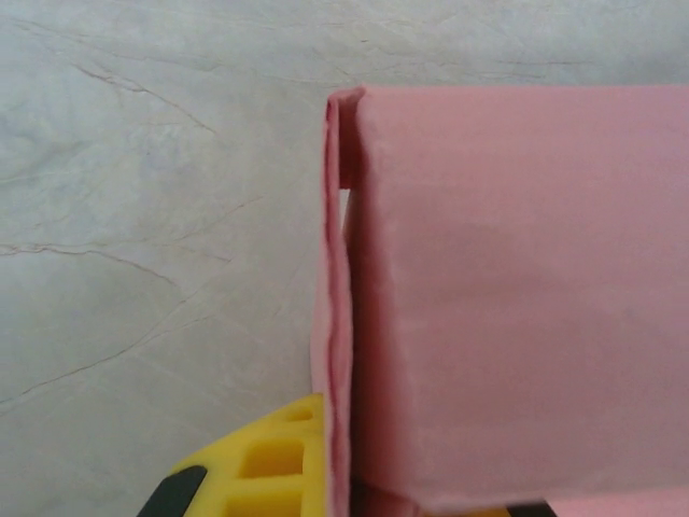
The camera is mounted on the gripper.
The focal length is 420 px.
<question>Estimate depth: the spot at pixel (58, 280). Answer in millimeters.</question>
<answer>125 millimeters.</answer>
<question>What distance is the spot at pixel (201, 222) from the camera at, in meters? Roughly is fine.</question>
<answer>It's roughly 0.14 meters from the lens.</answer>
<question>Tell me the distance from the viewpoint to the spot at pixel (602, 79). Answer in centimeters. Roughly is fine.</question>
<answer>Estimated at 19 centimeters.</answer>
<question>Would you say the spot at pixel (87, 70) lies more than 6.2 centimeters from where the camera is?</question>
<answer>yes</answer>
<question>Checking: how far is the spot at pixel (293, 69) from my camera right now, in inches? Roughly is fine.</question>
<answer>Roughly 6 inches.</answer>
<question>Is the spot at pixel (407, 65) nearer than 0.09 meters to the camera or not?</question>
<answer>no</answer>
